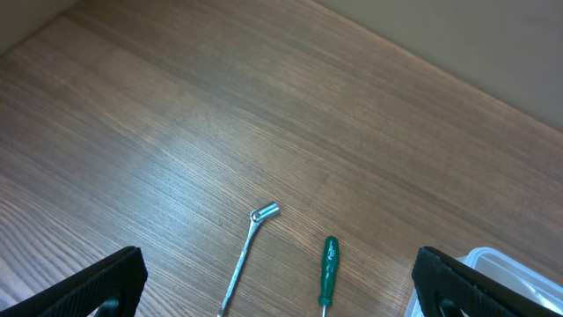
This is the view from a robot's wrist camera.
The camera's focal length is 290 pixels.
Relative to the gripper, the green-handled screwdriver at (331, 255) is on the right.
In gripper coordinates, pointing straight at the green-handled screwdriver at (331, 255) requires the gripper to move down.
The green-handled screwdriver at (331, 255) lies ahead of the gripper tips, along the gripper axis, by 176 mm.
